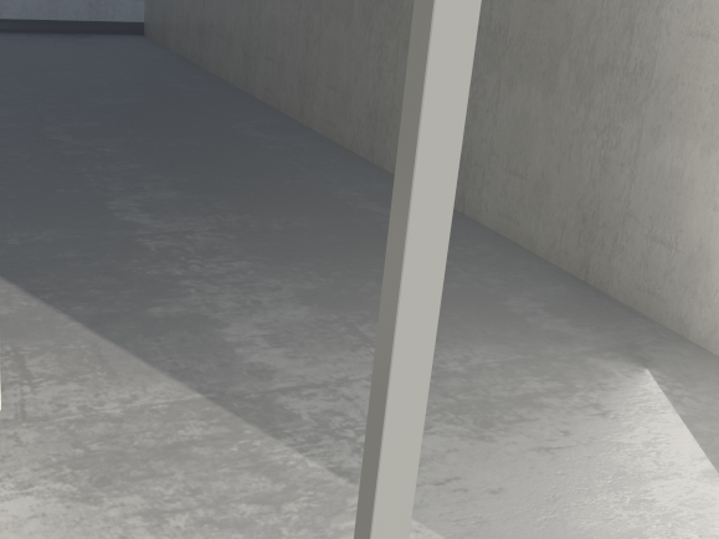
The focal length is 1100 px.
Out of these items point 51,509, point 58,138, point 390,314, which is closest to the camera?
point 390,314

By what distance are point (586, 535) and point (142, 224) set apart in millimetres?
2760

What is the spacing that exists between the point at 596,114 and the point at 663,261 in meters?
0.71

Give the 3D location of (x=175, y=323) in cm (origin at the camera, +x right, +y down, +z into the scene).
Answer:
(-66, 19, 391)

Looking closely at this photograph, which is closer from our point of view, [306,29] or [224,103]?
[306,29]

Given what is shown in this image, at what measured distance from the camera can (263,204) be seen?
5423mm

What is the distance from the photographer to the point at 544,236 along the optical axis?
16.5 ft

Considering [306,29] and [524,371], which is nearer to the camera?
[524,371]

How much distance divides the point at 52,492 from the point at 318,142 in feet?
14.0

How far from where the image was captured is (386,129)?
6.25 m

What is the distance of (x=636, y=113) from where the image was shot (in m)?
4.44

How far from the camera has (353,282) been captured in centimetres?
449

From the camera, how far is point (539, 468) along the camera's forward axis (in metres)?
3.17

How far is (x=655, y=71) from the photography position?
14.2 ft

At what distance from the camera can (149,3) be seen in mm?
10046

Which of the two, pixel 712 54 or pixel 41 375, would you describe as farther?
pixel 712 54

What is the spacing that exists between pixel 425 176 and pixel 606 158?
370 cm

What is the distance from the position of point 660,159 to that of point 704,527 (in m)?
1.78

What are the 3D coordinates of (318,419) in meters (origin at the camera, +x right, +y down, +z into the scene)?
(-0.12, 0.45, 3.32)

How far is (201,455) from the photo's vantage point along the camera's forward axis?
120 inches

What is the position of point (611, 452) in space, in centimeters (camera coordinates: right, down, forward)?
(75, 55, 331)

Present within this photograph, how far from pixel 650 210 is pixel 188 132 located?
10.7ft

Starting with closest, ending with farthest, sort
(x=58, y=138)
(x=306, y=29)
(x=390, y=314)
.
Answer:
(x=390, y=314) < (x=58, y=138) < (x=306, y=29)
